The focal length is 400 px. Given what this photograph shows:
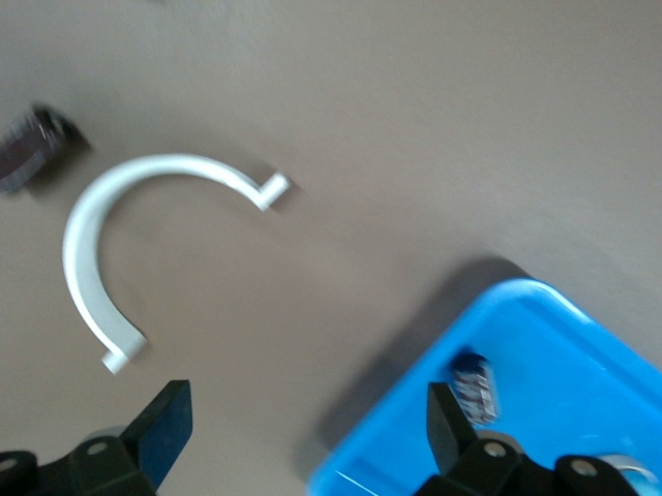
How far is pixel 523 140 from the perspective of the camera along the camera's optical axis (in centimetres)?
27.4

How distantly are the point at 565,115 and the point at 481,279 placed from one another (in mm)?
127

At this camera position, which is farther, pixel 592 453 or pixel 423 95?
pixel 592 453

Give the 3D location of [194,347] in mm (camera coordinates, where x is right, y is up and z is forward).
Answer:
(-112, -77, 320)

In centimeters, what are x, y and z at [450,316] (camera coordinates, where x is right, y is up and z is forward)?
(9.0, -5.0, 31.1)

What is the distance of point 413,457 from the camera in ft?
1.139

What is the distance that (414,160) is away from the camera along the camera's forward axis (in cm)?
27.8

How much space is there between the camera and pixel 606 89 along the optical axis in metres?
0.264

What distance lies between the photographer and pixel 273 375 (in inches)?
12.89

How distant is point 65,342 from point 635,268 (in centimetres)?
44.8

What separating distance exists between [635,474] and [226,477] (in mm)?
351

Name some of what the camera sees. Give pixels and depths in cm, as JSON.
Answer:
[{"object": "capacitor", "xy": [473, 385], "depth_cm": 29.4}]

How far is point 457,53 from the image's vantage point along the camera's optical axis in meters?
0.259

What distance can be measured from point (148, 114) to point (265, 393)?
23.1 centimetres

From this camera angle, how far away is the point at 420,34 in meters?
0.256

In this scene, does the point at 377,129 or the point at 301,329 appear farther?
the point at 301,329

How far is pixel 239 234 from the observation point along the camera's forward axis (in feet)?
0.961

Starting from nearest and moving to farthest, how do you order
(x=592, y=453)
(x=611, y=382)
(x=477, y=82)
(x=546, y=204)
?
(x=477, y=82) → (x=546, y=204) → (x=611, y=382) → (x=592, y=453)
